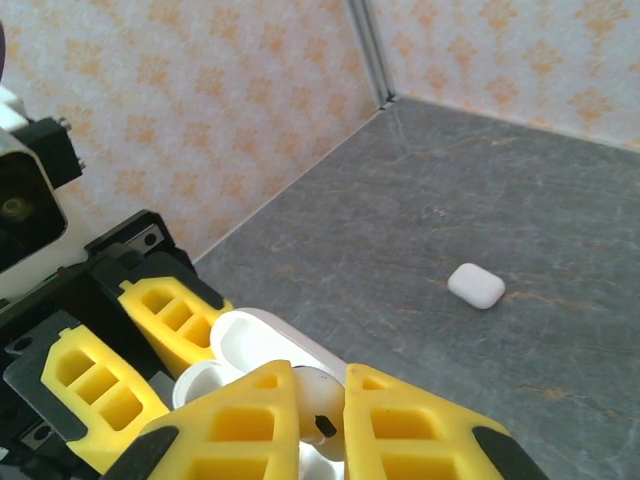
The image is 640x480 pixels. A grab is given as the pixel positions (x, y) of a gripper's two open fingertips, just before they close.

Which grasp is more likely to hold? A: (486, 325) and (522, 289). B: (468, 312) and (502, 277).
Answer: B

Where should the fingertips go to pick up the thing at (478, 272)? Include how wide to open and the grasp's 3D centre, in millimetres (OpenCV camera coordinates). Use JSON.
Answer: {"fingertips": [[459, 308], [492, 271]], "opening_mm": 64, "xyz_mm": [181, 63, 462]}

